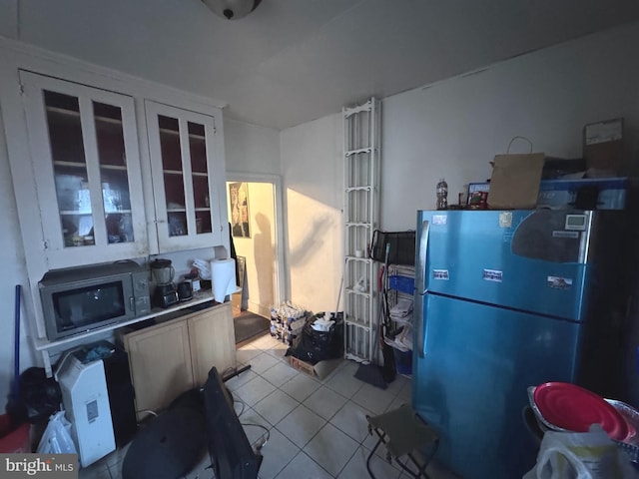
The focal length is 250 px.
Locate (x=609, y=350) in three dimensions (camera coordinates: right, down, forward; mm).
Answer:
(1453, 558, 1264)

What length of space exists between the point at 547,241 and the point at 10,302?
3.11 meters

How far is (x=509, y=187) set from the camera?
1266mm

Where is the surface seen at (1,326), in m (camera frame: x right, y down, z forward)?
(-2.06, 0.57, 1.64)

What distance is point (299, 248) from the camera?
10.6 feet

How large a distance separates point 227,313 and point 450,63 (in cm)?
272

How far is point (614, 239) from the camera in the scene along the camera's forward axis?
117 cm

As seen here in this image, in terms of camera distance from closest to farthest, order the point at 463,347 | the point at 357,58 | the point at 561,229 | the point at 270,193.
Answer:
the point at 561,229
the point at 463,347
the point at 357,58
the point at 270,193

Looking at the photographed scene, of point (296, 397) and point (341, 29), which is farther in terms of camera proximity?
point (296, 397)

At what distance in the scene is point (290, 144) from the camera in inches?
123

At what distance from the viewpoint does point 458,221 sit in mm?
1329

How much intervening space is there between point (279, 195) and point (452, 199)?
2.06m

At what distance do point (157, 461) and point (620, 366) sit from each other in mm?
2543

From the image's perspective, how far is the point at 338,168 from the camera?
2715 millimetres

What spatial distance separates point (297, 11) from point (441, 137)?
1.40 m

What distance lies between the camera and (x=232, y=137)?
2799 mm

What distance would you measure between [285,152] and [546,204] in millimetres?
2632

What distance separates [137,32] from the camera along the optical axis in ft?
4.43

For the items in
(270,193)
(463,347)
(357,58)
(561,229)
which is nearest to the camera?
(561,229)

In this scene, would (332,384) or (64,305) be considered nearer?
(64,305)

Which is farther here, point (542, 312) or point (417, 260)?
point (417, 260)

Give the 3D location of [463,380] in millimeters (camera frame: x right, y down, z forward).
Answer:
(786, 770, 1375)

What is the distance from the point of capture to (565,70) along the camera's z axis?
5.08 ft
